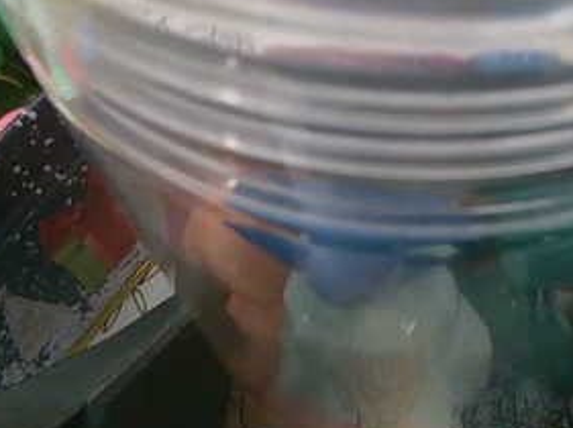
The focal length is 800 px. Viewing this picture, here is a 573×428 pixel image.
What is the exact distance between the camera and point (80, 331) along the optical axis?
15.6cm

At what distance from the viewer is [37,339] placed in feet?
0.470

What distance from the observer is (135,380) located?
0.326 ft

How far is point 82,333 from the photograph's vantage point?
0.515 ft

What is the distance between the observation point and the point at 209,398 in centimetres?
13.0

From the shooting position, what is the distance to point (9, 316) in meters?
0.132

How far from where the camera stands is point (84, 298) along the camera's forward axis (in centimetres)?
15.0
